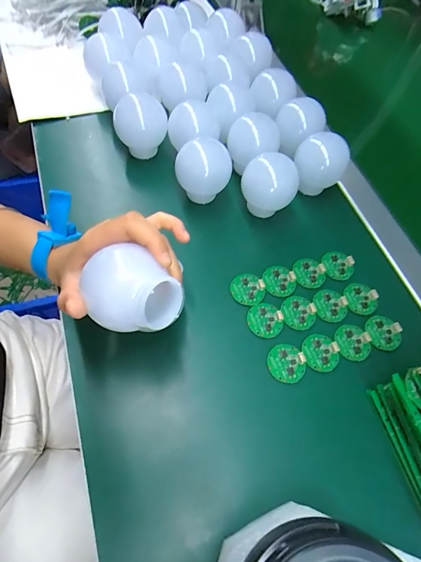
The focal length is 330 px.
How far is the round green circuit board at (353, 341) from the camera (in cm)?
32.3
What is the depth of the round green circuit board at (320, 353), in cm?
31.4
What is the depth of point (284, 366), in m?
0.305
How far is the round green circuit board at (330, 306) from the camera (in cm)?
33.9
